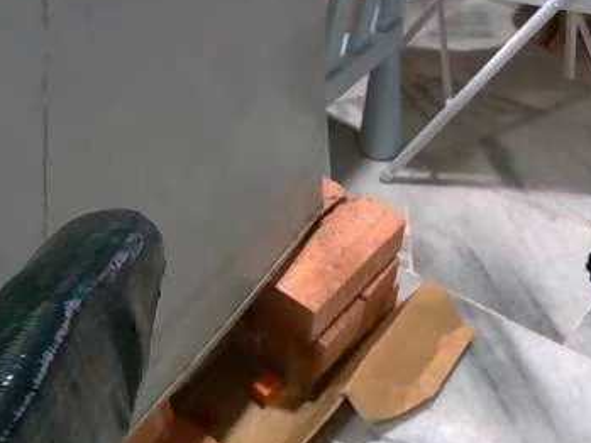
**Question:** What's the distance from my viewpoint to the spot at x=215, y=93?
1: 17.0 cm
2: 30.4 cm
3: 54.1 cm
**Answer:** 3

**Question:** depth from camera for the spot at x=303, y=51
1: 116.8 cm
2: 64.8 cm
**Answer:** 2

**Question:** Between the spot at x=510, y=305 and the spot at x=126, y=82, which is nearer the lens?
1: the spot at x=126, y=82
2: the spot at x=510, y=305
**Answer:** 1

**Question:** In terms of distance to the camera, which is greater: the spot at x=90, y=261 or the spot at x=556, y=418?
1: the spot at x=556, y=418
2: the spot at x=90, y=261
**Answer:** 1

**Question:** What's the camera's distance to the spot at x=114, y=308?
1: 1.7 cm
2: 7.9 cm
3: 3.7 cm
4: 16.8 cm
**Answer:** 2

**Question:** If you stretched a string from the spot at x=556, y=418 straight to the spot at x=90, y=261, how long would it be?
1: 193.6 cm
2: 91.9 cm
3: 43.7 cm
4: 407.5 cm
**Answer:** 2

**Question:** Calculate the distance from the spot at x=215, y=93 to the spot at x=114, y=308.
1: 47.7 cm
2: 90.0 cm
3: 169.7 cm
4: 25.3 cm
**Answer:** 1

